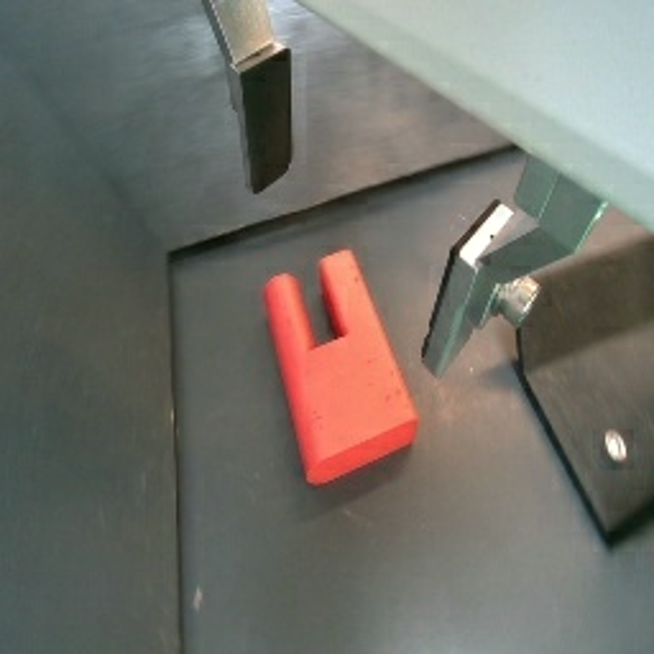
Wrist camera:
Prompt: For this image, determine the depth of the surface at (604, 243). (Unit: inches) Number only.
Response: 11.2

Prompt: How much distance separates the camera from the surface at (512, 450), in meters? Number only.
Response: 0.220

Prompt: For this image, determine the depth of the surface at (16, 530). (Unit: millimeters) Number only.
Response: 156

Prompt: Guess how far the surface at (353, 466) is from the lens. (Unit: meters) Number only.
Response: 0.216

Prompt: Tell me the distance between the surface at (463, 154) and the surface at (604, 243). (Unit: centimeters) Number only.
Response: 11.3

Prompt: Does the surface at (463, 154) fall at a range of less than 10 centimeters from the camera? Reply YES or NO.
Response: NO

